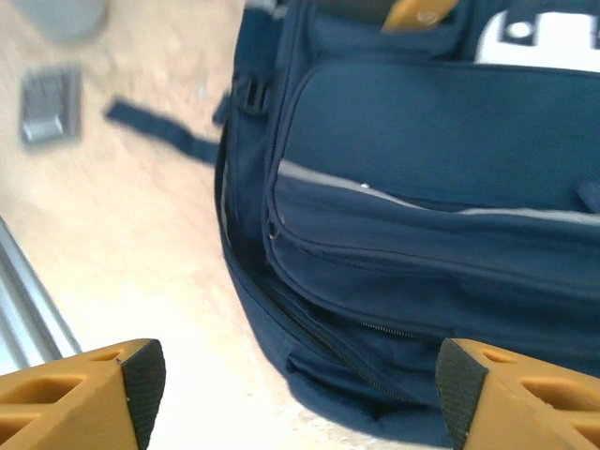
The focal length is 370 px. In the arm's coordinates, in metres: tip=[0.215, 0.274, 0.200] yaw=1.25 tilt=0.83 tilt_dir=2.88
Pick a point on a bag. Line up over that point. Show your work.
Bag: pixel (407, 177)
Spot straight below the gripper: (315, 359)
Error right in the image ~ 0.061 m
Error up in the image ~ 0.110 m
Image right, in the arm's axes = (cos(yaw), sin(yaw)) = (cos(1.25), sin(1.25)) = (0.315, 0.949)
Image up, in the arm's axes = (-sin(yaw), cos(yaw)) = (-0.949, 0.315)
Move = error right * image right + error up * image up = 0.061 * (0.315, 0.949) + 0.110 * (-0.949, 0.315) = (-0.085, 0.093) m
Target = tip + move = (0.215, 0.274) + (-0.085, 0.093) = (0.130, 0.367) m
Length of the move = sqrt((-0.085)**2 + 0.093**2) = 0.126 m
Lined up to begin with (within 0.02 m)? 0.126 >= 0.02, so no
